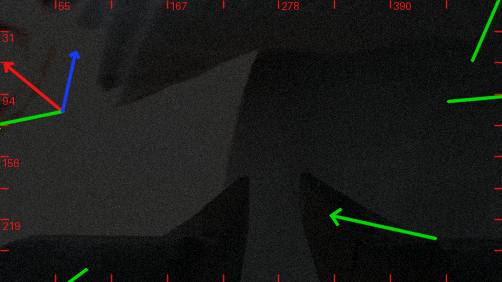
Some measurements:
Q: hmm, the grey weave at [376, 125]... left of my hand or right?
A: Right
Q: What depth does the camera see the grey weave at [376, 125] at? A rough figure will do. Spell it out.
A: Sixteen centimetres
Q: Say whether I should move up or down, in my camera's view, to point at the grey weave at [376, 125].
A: Up
